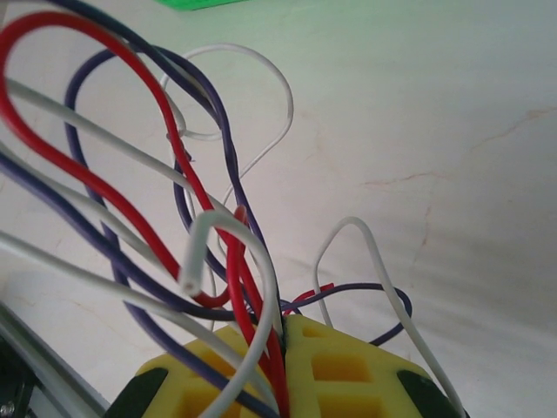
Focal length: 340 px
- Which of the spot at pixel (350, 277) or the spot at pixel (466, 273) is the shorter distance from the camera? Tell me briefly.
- Going with the spot at pixel (466, 273).
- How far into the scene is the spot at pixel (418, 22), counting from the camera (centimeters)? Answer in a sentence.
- That's 18.8 centimeters.
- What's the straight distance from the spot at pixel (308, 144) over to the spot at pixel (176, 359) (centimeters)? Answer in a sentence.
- That's roughly 16.9 centimeters.
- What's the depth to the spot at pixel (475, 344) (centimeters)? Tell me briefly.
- 15.4 centimeters or so.
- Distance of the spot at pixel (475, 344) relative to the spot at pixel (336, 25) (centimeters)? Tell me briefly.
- Best guess: 19.5 centimeters.
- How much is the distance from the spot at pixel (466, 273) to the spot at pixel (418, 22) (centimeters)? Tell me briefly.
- Just about 13.8 centimeters.
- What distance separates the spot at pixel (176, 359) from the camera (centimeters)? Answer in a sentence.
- It's 6.5 centimeters away.
